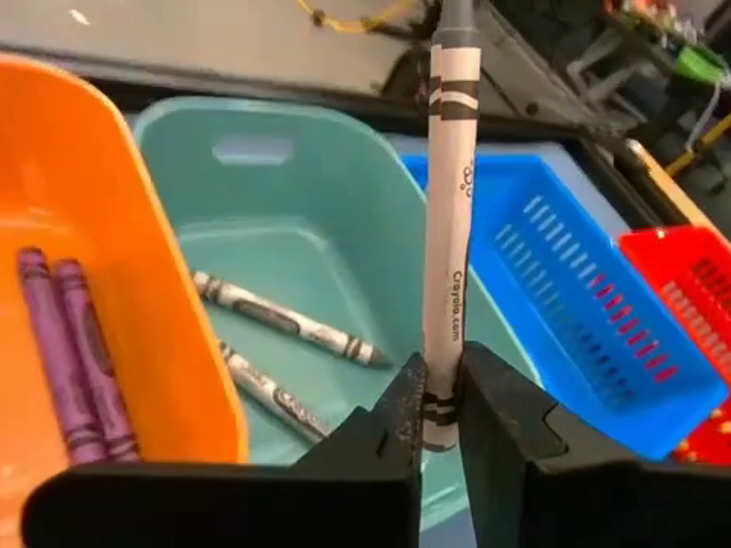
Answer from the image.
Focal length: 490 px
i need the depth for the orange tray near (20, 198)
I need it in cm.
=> 18 centimetres.
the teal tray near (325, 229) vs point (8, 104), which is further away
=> The teal tray near (325, 229).
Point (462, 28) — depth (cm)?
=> 8 centimetres.
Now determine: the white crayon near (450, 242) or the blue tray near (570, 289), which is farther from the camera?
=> The blue tray.
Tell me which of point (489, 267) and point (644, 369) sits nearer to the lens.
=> Point (644, 369).
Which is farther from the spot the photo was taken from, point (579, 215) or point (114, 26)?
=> Point (114, 26).
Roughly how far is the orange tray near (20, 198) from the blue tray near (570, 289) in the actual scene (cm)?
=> 26 centimetres.
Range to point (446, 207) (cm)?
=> 9 centimetres.
